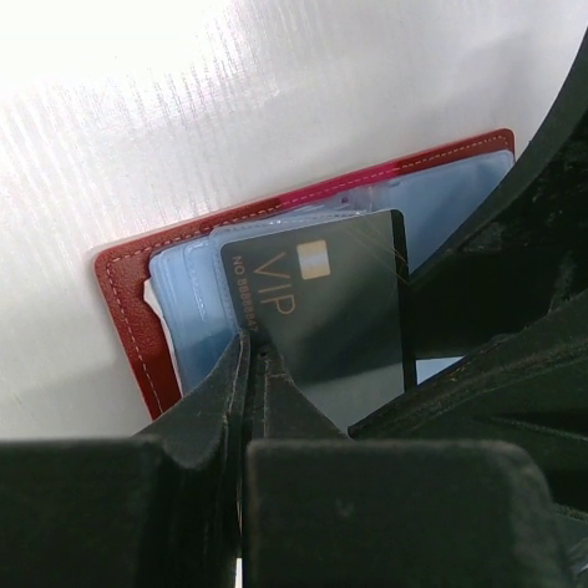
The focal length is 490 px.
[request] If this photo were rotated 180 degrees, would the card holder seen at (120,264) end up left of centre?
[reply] No.
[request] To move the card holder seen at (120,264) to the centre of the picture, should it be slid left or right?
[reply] Right.
